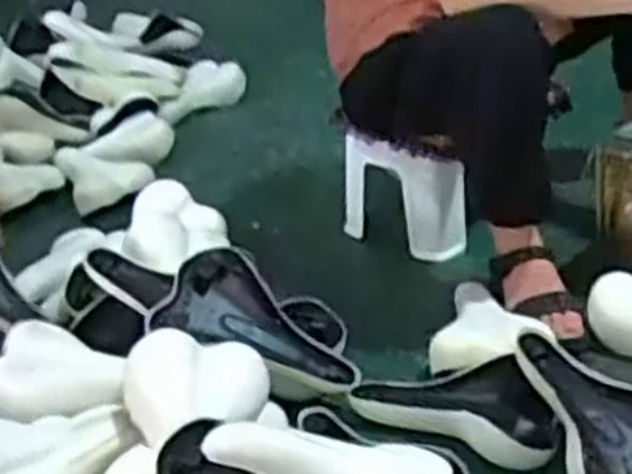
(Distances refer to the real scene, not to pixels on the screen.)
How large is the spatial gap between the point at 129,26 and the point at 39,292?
125.4 cm

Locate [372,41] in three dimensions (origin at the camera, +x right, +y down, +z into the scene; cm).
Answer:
(8.0, -28.1, 142.9)

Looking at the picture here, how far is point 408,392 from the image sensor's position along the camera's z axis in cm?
120.7

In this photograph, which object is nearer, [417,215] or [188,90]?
[417,215]

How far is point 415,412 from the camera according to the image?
3.874ft

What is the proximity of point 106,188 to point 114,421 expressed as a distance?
823 mm

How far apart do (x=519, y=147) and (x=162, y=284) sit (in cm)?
58.5

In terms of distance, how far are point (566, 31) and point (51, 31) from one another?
1.460 m

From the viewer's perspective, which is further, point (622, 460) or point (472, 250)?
point (472, 250)

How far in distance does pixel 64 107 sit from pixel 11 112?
12.5 cm

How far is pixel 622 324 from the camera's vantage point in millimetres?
1289

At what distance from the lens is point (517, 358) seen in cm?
116.9

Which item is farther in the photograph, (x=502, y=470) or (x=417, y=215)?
(x=417, y=215)

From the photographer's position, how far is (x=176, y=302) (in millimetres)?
1211

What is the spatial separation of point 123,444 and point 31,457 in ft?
0.332

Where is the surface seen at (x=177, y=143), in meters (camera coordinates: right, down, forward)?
(-0.283, -0.191, 2.066)

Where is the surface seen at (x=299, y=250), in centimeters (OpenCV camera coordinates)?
(-2.8, 2.3, 168.8)

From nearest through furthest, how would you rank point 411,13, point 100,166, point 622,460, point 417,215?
point 622,460 < point 411,13 < point 417,215 < point 100,166

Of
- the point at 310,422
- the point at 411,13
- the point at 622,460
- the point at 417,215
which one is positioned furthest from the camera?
the point at 417,215

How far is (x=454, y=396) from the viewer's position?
1.179m

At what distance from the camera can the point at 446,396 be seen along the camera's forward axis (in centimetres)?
118.4

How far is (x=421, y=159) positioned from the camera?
1459 millimetres

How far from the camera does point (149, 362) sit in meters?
1.104
